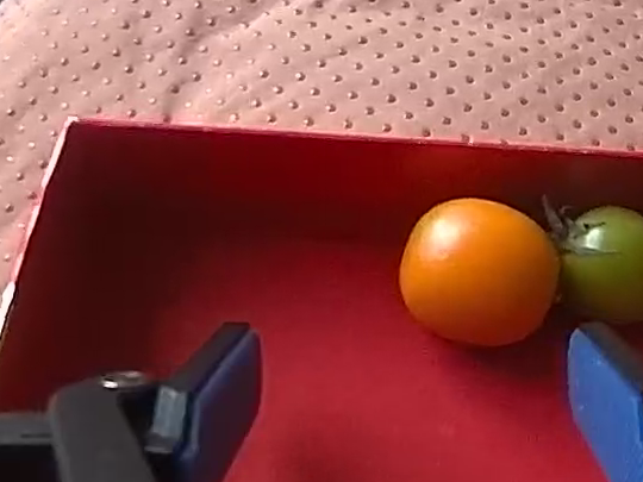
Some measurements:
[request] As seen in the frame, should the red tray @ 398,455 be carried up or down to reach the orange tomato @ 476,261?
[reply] up
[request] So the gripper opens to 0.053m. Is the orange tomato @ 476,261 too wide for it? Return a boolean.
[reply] False
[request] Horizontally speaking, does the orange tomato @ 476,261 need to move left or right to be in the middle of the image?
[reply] left
